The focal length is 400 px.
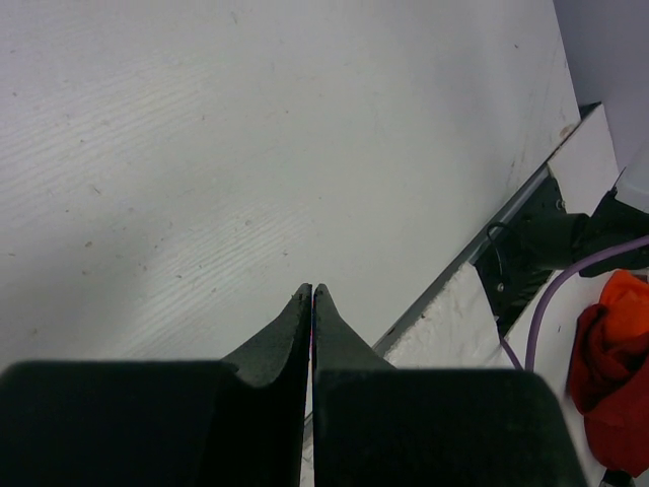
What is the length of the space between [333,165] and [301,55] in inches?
3.26

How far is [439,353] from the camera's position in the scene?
14.89 inches

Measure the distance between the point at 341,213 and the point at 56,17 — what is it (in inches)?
8.14

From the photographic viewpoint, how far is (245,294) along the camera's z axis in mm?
264

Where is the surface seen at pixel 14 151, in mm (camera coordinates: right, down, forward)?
(-154, -46, 191)

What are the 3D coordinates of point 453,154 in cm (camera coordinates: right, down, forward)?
(12.3, -9.2, 39.5)

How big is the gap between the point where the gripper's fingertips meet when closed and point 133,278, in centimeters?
12.8

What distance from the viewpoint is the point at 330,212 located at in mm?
306

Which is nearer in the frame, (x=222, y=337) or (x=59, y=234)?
(x=59, y=234)

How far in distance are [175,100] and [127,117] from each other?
30mm

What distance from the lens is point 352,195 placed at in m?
0.32

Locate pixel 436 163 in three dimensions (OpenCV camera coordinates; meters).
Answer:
(0.102, -0.080, 0.380)

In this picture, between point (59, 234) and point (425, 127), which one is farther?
point (425, 127)

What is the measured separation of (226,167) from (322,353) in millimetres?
195

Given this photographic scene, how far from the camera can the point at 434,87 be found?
37.6 centimetres

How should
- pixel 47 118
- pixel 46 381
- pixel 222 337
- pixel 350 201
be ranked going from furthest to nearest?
pixel 350 201, pixel 222 337, pixel 47 118, pixel 46 381

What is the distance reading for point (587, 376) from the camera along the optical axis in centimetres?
55.0

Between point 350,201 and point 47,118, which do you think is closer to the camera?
point 47,118

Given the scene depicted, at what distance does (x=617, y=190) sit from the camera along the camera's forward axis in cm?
34.0

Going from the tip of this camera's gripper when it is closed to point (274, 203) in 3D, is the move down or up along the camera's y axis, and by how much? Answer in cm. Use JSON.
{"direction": "up", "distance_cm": 5.5}

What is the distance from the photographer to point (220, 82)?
9.88 inches

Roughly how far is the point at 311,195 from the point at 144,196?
0.12 meters

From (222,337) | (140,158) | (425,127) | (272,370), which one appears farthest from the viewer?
(425,127)

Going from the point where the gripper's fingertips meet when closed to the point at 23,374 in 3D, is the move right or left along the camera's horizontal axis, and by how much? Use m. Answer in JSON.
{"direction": "left", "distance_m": 0.018}

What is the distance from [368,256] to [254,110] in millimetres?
145

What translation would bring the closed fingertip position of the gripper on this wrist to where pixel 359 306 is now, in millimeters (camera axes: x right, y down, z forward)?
(31, 25, 176)

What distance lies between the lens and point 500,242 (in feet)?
1.43
